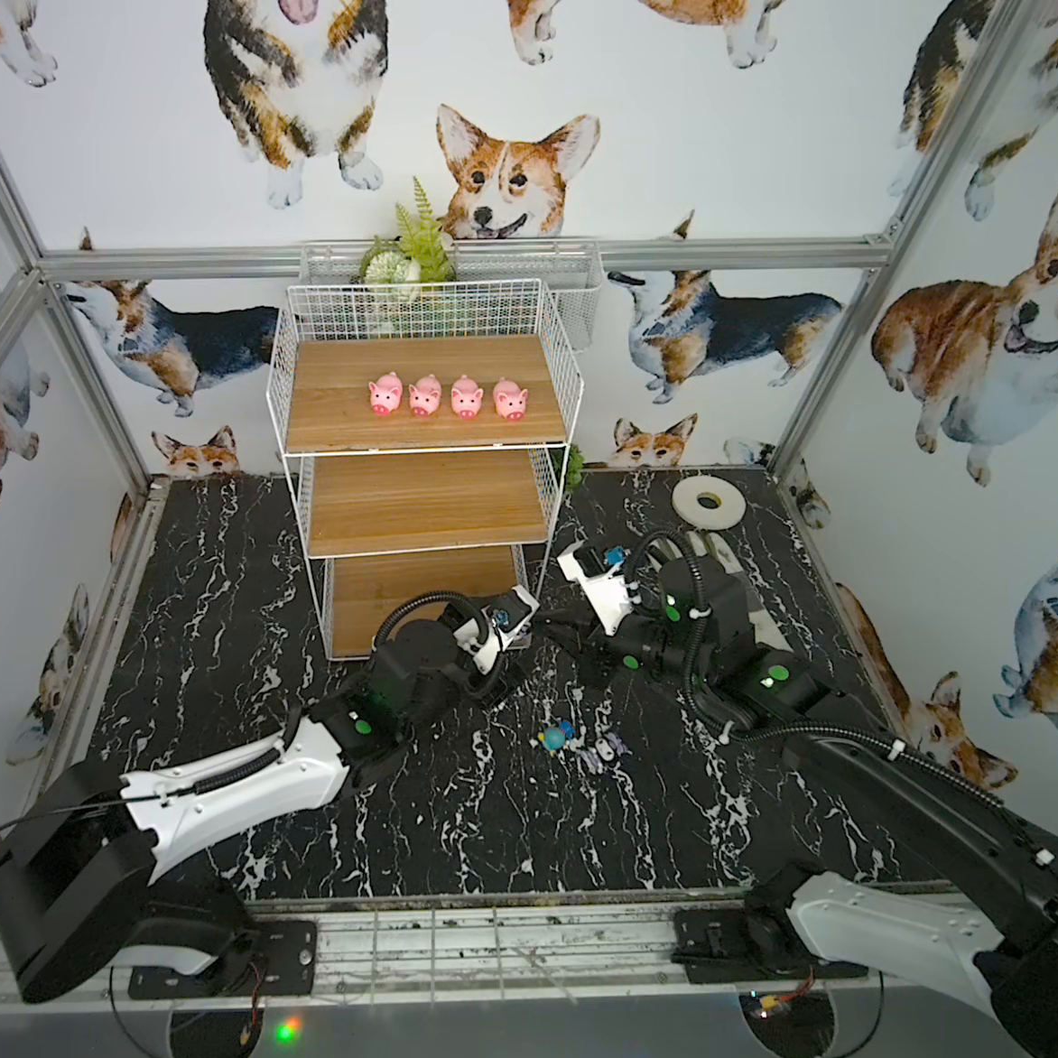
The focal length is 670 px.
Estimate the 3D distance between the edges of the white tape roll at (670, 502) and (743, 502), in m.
0.13
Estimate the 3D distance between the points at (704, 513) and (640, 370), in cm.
27.5
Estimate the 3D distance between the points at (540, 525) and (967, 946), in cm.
52.8
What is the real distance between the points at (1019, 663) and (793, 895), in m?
0.41
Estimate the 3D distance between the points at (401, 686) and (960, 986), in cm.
46.9
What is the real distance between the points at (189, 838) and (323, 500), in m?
0.48
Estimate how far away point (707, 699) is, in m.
0.58
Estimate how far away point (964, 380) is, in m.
0.86
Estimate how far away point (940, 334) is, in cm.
89.6
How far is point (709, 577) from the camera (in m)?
0.58
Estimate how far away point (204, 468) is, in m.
1.26
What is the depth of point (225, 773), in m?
0.50
